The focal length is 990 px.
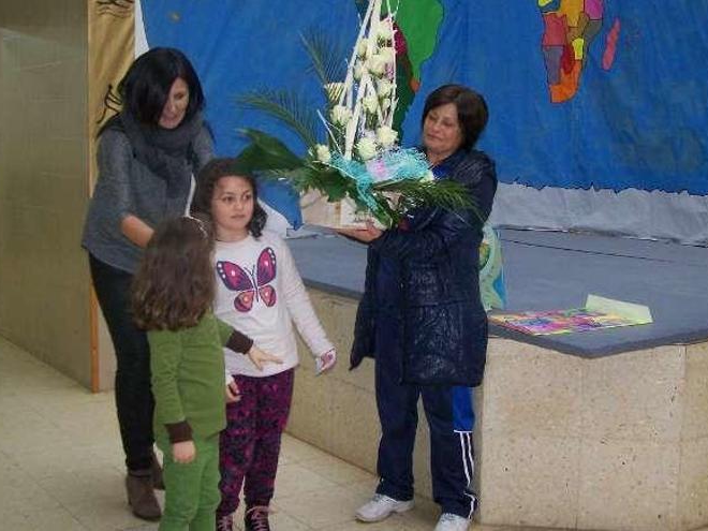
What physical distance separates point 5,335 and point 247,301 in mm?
3581

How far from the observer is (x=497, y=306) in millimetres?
3266

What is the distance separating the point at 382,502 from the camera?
9.92 feet

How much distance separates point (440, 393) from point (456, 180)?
604 mm

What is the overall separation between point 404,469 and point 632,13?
3180mm

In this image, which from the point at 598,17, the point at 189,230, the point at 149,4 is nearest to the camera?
the point at 189,230

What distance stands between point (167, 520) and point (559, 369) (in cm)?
120

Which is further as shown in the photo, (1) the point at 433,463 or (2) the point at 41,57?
(2) the point at 41,57

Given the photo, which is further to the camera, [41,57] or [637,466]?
[41,57]

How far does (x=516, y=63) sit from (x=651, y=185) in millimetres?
1158

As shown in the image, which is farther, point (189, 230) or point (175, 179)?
point (175, 179)

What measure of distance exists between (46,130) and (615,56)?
9.68 feet

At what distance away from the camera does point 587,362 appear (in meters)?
2.88

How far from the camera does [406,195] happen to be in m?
2.43

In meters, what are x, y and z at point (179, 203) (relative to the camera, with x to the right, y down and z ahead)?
(-0.51, -0.18, 2.93)

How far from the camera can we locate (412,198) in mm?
2454

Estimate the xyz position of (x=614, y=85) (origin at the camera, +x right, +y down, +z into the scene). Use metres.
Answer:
(1.38, -0.96, 5.29)

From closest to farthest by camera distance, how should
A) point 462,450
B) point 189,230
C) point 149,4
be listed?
point 189,230 → point 462,450 → point 149,4

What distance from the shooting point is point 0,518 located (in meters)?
2.97

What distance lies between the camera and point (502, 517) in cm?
297

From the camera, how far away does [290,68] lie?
4789mm

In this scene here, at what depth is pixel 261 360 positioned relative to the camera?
246cm

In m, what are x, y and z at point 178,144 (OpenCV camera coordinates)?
(-0.50, -0.35, 2.83)
